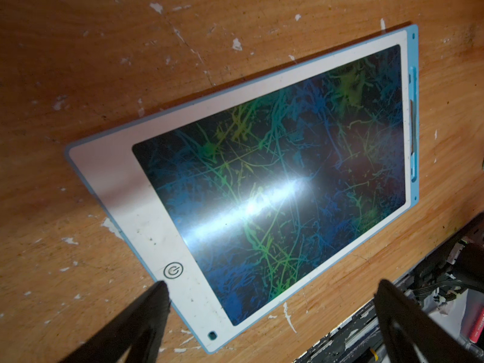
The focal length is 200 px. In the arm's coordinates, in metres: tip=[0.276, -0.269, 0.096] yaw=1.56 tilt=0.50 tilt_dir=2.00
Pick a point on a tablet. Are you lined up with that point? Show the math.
Tablet: at (243, 187)
Going straight down, the gripper lands at: (228, 222)
Gap right in the image ≈ 0.014 m
Gap up in the image ≈ 0.025 m
Image right, in the arm's axes = (cos(yaw), sin(yaw)) = (cos(1.56), sin(1.56)) = (0.011, 1.000)
Image up, in the arm's axes = (-sin(yaw), cos(yaw)) = (-1.000, 0.011)
Move = gap right × image right + gap up × image up = 0.014 × (0.011, 1.000) + 0.025 × (-1.000, 0.011) = (-0.025, 0.014) m
Goal = tip + move = (0.276, -0.269) + (-0.025, 0.014) = (0.251, -0.255) m
Length of the move = √((-0.025)² + 0.014²) = 0.029 m
Lined up (within 0.02 m)? 0.029 ≥ 0.02, so no
